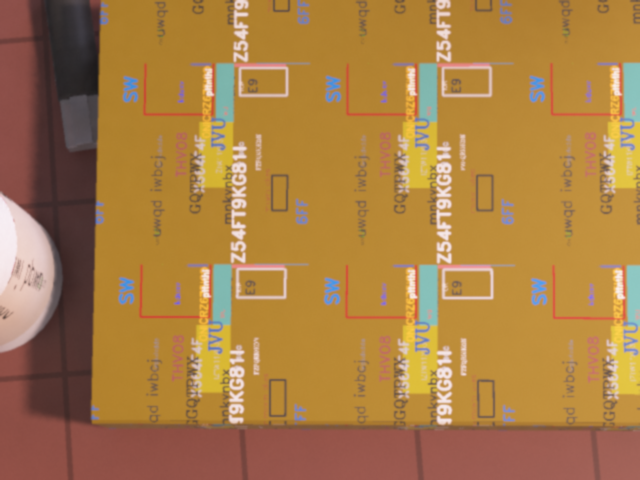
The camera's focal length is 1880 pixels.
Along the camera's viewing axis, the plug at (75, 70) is 56.3 cm out.
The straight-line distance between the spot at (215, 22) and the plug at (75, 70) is 5.0 cm.
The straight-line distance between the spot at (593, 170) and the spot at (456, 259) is 4.6 cm.
